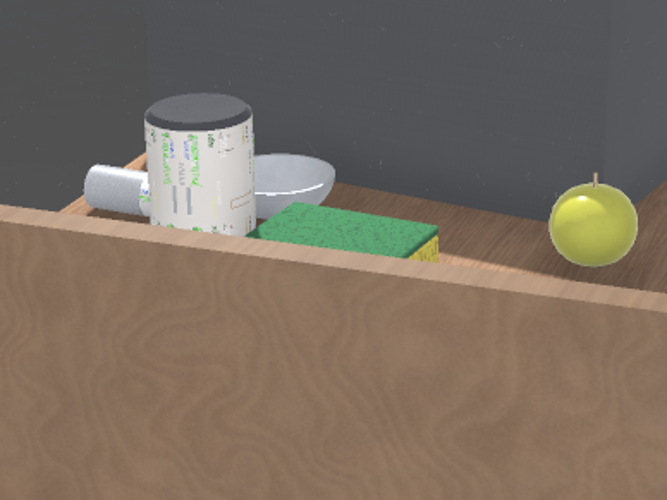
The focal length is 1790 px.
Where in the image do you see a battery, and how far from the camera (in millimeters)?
(117, 189), 1331 millimeters

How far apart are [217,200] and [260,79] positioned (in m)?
0.22

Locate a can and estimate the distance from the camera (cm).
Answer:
(201,164), 120.3 cm

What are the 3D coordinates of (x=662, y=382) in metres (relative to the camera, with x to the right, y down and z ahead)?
(0.144, 0.058, 0.788)

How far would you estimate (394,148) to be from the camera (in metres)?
1.37

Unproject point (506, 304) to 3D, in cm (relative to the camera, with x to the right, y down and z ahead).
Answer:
(7.7, 2.5, 80.3)

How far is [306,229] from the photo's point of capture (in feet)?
4.04

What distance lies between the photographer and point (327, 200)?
136.8cm

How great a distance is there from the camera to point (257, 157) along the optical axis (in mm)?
1374

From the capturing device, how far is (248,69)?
1.41 metres

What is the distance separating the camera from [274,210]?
130.7 centimetres

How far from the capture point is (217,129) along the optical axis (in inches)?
47.13

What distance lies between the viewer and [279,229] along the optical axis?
1.23 meters
